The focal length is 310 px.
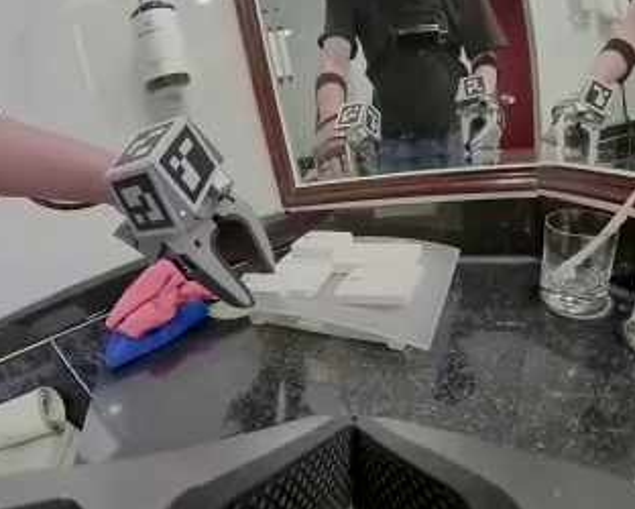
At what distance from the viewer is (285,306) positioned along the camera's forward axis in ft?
1.101

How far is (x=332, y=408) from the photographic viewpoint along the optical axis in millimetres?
251

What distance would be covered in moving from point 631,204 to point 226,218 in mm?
417

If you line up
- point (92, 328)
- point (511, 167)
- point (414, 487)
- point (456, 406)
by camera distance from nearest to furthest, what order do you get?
point (414, 487) → point (456, 406) → point (511, 167) → point (92, 328)

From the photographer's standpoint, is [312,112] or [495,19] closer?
[495,19]

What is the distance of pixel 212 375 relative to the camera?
1.069ft

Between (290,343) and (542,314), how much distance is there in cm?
28.4

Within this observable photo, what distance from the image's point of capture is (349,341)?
326 millimetres

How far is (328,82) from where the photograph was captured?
40.4 cm

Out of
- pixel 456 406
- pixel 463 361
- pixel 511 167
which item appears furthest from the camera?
pixel 511 167

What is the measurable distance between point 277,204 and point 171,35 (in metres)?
0.296

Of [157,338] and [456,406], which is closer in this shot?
[456,406]

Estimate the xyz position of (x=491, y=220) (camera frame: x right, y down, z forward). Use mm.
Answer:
(237, -47, 378)

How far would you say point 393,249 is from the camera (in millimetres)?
382

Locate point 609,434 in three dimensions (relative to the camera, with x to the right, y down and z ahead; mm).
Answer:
(204, 131, 142)

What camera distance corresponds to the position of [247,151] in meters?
0.475

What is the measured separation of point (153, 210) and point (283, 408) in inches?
8.10

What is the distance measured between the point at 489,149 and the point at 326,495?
0.397m

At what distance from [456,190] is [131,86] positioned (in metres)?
0.484

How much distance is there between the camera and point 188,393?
307 millimetres

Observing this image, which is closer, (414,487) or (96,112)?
(414,487)

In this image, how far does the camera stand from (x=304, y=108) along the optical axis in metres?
0.438

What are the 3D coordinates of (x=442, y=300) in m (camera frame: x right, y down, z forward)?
(0.127, 0.047, 0.295)
